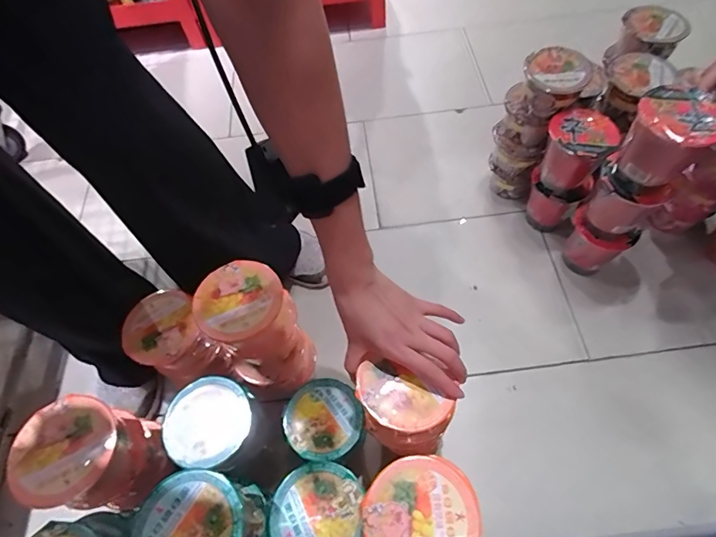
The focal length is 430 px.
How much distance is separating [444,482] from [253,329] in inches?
9.65

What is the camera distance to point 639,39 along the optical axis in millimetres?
676

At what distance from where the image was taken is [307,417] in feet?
1.796

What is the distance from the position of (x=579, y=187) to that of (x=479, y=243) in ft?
0.634

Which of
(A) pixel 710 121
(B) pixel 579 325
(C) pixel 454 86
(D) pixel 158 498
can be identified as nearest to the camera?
(D) pixel 158 498

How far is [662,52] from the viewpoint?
675 millimetres

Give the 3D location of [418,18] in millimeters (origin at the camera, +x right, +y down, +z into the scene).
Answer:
(254, -1044, 1795)

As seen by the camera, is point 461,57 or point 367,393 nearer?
point 367,393

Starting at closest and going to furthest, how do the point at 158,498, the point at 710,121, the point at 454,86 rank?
the point at 158,498
the point at 710,121
the point at 454,86

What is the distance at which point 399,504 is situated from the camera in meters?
0.376

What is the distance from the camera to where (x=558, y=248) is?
0.787 meters

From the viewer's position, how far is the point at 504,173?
2.620 feet

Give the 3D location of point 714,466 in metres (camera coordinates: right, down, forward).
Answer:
(0.506, 0.281, 0.599)

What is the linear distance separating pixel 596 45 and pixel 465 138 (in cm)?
50.3

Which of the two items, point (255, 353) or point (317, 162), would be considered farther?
point (255, 353)

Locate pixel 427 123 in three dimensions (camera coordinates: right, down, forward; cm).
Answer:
(16.5, -34.1, 101.0)

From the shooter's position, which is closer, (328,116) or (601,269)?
(328,116)

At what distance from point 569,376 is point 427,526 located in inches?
16.48

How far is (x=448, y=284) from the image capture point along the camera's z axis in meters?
0.778

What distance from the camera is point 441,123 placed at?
0.990 m

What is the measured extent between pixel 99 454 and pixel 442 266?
1.889 ft

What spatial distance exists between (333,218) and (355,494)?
0.287 metres

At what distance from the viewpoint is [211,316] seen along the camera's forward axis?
0.482m
